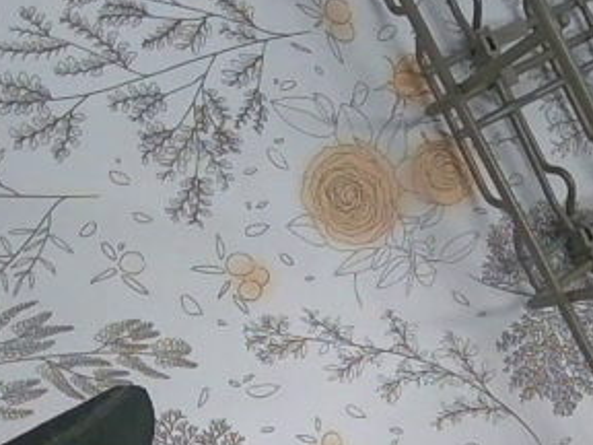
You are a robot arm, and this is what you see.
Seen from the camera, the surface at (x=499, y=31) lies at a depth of 33.5 cm.
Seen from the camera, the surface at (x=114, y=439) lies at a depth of 13.2 cm.
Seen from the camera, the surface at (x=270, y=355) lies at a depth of 28.8 cm.
